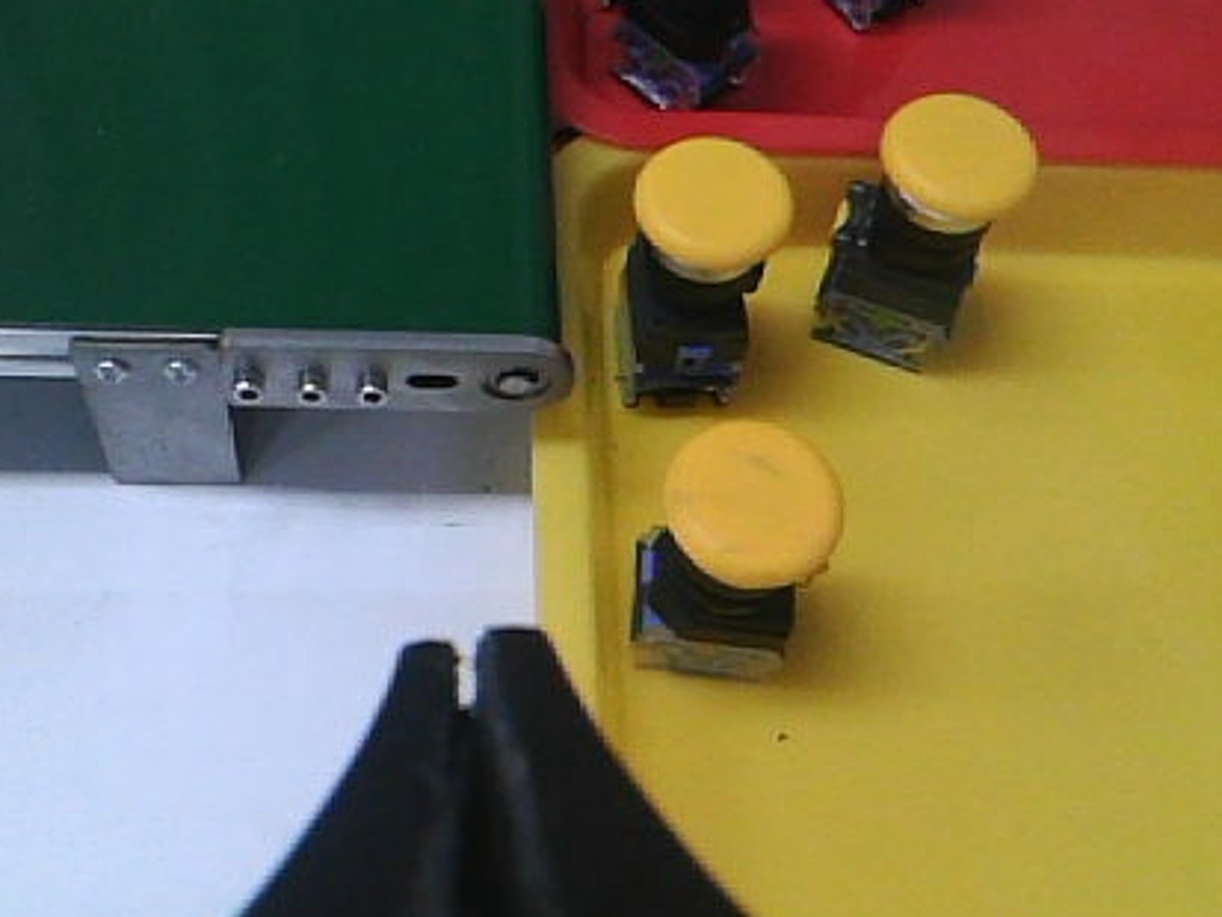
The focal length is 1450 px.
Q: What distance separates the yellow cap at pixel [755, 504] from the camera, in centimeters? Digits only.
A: 30.2
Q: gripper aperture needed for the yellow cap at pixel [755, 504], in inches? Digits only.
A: 1.4
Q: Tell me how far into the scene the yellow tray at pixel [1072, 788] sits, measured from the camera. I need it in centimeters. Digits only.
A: 34.8
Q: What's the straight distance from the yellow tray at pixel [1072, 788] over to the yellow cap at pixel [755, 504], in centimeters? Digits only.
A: 11.9
